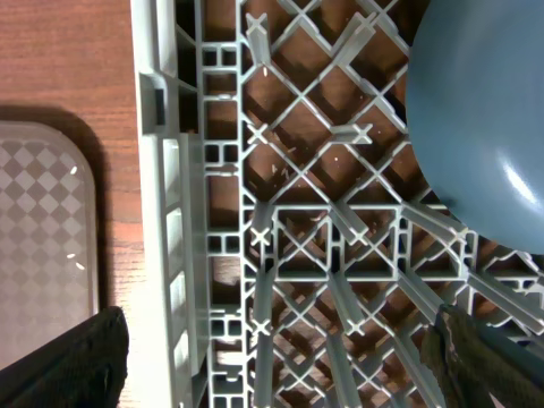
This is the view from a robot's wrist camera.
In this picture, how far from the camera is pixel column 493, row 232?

Close to 20.7cm.

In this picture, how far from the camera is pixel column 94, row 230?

Close to 28.9cm.

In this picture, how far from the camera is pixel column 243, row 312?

Close to 28.4cm.

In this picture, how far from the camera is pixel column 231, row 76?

Close to 26.2cm.

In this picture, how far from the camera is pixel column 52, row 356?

Close to 6.8cm.

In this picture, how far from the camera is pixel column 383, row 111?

Close to 25.9cm.

